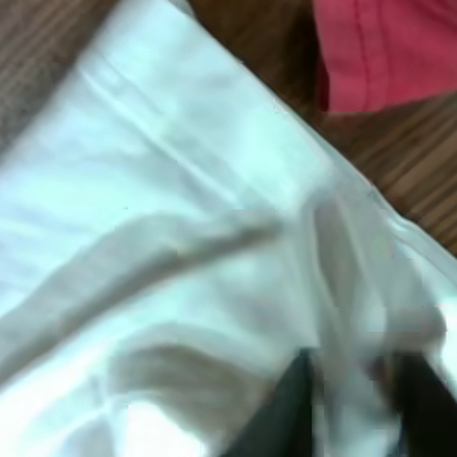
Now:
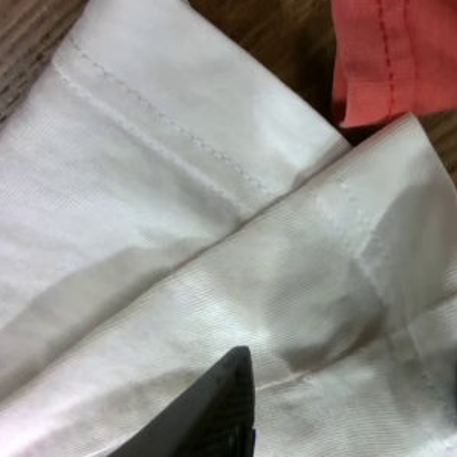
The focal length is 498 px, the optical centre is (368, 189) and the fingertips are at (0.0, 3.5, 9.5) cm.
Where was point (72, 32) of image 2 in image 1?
[96, 44]
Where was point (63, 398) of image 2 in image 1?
[78, 364]
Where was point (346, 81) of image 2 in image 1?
[328, 76]
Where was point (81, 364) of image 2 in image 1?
[94, 334]
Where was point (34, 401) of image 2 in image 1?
[51, 367]
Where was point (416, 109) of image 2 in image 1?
[391, 100]
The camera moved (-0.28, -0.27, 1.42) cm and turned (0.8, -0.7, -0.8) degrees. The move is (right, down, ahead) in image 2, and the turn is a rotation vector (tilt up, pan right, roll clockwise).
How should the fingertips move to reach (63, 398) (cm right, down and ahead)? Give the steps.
Match in image 1: (78, 364)
Lens distortion: small
Without the rotation = (78, 364) rotated by (-0.8, 0.7, 0.8) degrees = (82, 367)
Parallax in y = 367 - 398 = -31 px
Pixels from centre = 367 - 189 = 178 px
Depth = (focal length · move down - pixels from centre · move ahead) / parallax = (498 · (-0.27) - 178 · 1.42) / (-31) = (-134.46 - 252.76) / (-31) = -387.22 / (-31) = 12.5 cm
Right of the camera ≈ -7.8 cm
Down from the camera ≈ 5.3 cm
Offset = (right, down, depth) - fingertips = (-7.8, 5.3, 12.5) - (0.0, 3.5, 9.5) = (-7.8, 1.8, 3.0) cm
Between the fingers? no
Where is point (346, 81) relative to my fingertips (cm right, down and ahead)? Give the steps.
Match in image 1: (328, 76)
Lens distortion: small
Without the rotation = (328, 76) rotated by (-0.8, 0.7, 0.8) degrees = (336, 83)
Parallax in x = 336 - 346 = -10 px
Pixels from centre = 336 - 368 = -32 px
Depth = (focal length · move right - pixels from centre · move ahead) / parallax = (498 · (-0.28) - (-32) · 1.42) / (-10) = (-139.44 - (-45.44)) / (-10) = -94 / (-10) = 9.4 cm
Right of the camera = (x - centre x) · depth / focal length = (346 - 368) · 9.4 / 498 = -0.4 cm
Down from the camera = (y - centre y) · depth / focal length = (81 - 189) · 9.4 / 498 = -2.0 cm
Offset = (right, down, depth) - fingertips = (-0.4, -2.0, 9.4) - (0.0, 3.5, 9.5) = (-0.4, -5.5, -0.1) cm
Between the fingers? no
